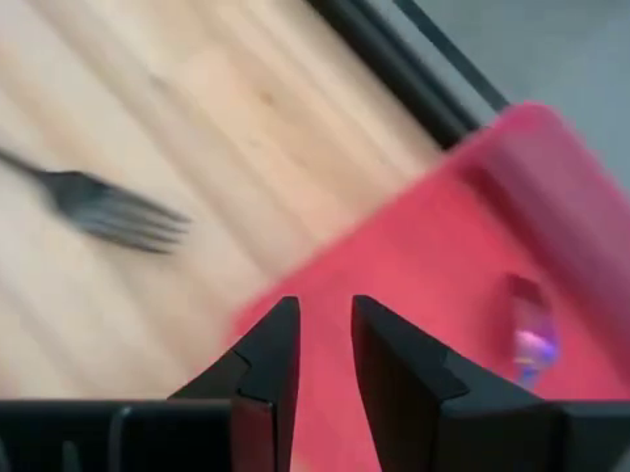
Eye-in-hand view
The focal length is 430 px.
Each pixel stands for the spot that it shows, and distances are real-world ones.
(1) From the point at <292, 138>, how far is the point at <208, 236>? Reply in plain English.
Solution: As the crow flies, the point at <292, 138> to the point at <208, 236> is 7.3 cm.
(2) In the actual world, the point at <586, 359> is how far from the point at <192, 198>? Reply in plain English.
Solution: The direct distance between the point at <586, 359> and the point at <192, 198> works out to 23.6 cm.
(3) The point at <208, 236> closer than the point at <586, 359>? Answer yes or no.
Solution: yes
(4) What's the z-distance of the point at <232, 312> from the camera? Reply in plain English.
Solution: Relative to the camera, the point at <232, 312> sits at a depth of 20.2 cm.
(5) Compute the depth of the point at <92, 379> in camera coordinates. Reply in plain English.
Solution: The camera is separated from the point at <92, 379> by 17.7 cm.
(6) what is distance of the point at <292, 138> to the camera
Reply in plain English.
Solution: The depth of the point at <292, 138> is 23.6 cm.
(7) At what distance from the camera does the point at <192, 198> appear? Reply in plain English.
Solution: From the viewpoint of this photo, the point at <192, 198> is 21.1 cm away.
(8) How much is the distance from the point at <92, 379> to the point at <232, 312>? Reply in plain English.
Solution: The point at <92, 379> and the point at <232, 312> are 6.7 cm apart.
